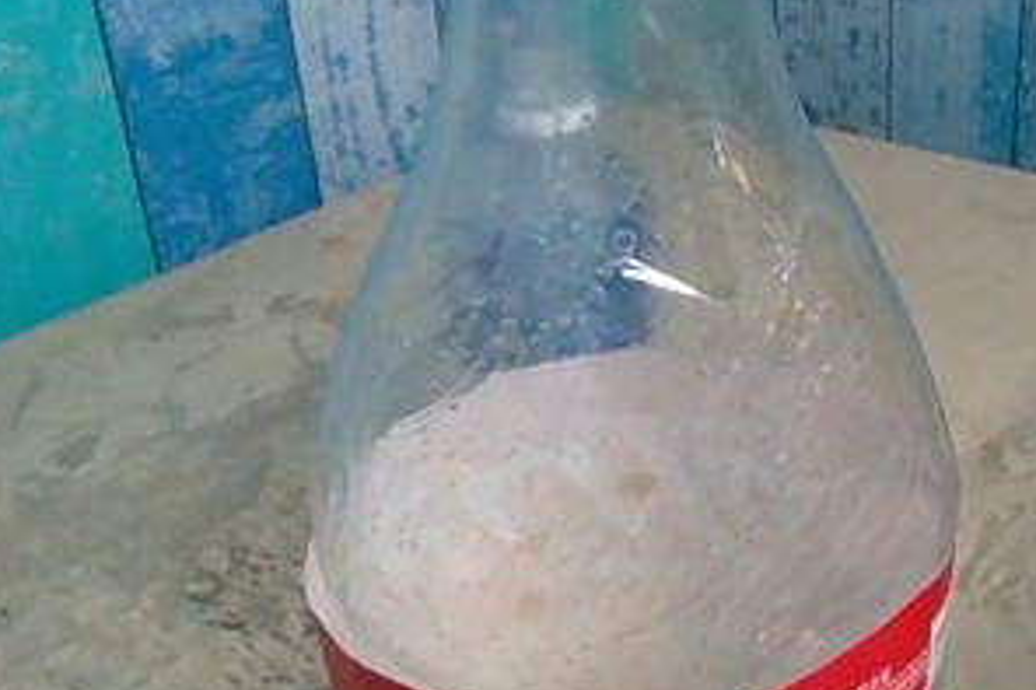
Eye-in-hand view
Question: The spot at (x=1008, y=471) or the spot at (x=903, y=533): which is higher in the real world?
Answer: the spot at (x=903, y=533)

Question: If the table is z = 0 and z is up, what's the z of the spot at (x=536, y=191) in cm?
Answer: 21.1 cm

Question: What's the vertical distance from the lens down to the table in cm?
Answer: 25.7 cm

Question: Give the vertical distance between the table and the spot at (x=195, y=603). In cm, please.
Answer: 0.0 cm

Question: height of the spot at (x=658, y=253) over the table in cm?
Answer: 20.6 cm

